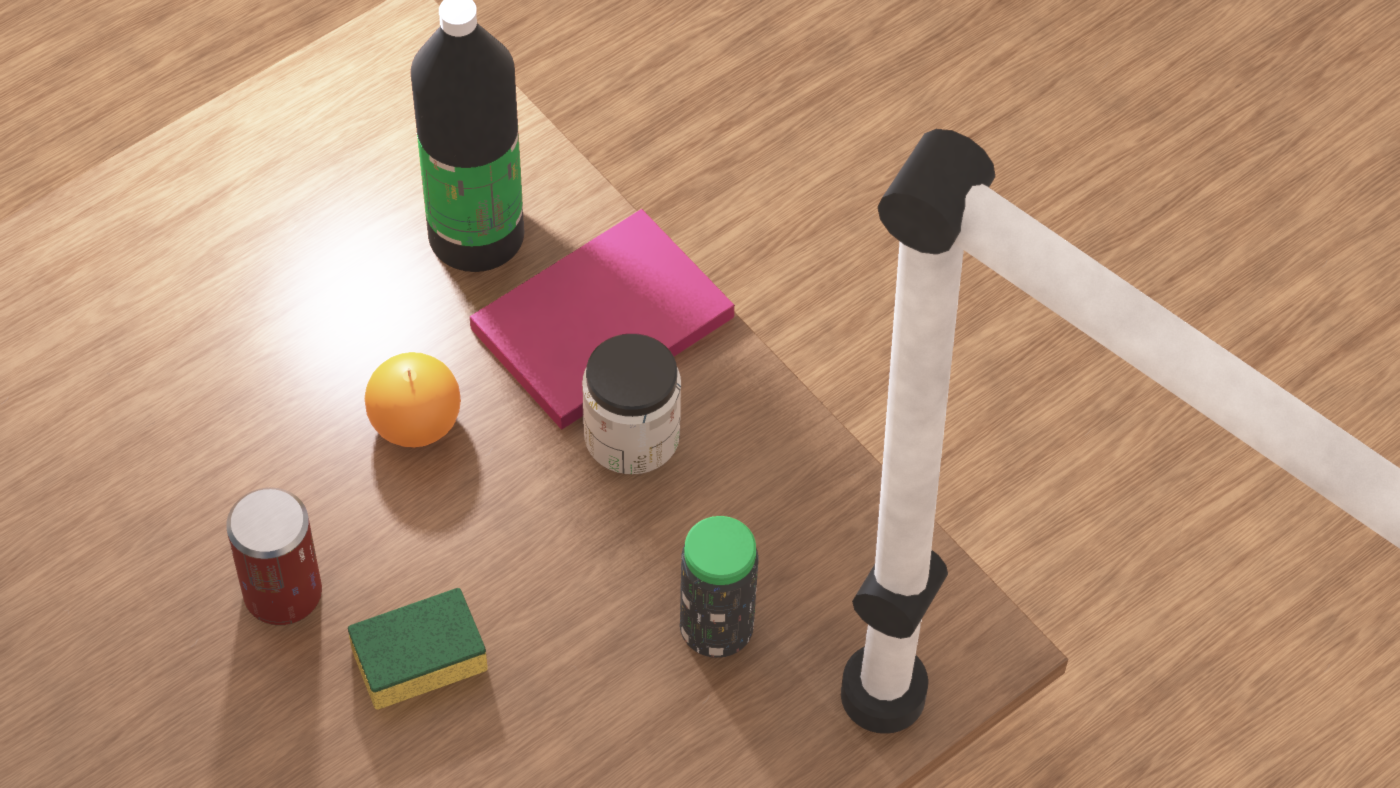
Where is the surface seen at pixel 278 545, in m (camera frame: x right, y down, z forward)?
(-0.337, 0.121, 2.273)

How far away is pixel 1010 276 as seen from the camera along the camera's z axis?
5.780 feet

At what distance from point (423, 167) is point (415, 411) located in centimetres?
22.2

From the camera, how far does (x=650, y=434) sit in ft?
7.880

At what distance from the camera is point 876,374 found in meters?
3.358

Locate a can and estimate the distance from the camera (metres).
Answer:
[274, 556], 2.272 metres

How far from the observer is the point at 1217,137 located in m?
3.558

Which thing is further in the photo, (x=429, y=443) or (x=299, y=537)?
(x=429, y=443)

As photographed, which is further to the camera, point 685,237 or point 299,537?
point 685,237

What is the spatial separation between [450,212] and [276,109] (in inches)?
10.49

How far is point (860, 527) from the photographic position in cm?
243.3

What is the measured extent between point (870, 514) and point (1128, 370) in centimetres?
100.4

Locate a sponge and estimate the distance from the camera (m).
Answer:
(417,648), 2.320 m

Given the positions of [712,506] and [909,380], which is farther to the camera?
[712,506]

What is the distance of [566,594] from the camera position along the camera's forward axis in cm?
239.3

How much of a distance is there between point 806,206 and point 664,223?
176 millimetres

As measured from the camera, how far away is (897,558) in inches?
83.16

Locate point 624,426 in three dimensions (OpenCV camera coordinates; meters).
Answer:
(-0.063, 0.027, 2.386)

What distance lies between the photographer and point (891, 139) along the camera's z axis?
354.7cm
